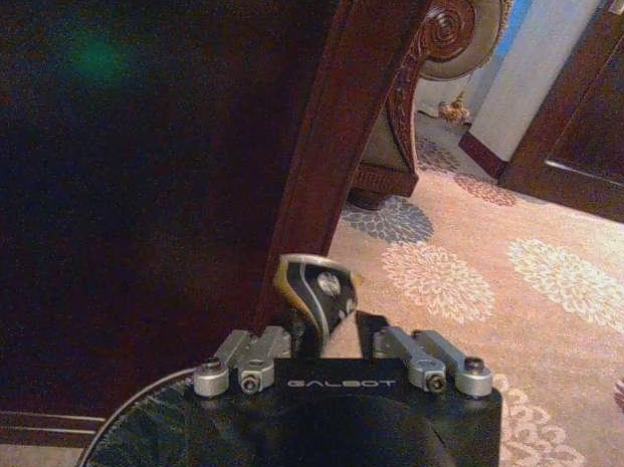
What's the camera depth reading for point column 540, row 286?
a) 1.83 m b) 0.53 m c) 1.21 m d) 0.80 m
c
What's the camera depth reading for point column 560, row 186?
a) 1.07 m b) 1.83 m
b
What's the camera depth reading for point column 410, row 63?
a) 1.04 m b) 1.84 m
a
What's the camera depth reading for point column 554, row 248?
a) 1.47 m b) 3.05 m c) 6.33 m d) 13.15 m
a
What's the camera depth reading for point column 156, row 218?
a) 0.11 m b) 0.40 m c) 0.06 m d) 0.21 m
b
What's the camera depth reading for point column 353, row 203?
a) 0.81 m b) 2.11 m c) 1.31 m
c
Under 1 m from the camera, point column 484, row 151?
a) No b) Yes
a
